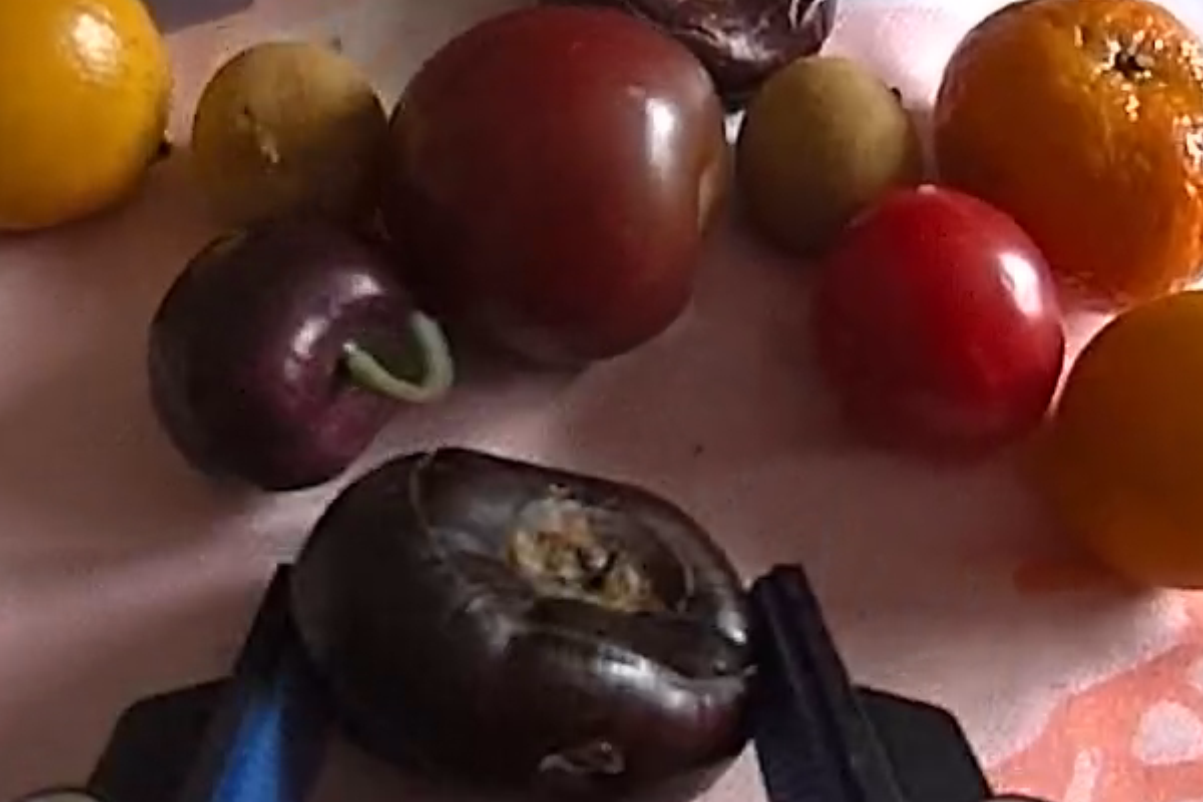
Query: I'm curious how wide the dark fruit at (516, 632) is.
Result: Around 41 millimetres, I'd say.
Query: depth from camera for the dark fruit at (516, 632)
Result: About 95 millimetres.
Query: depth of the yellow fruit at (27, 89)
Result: 131 millimetres, roughly.
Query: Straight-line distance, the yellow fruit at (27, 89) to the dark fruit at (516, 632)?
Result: Estimated: 83 millimetres.
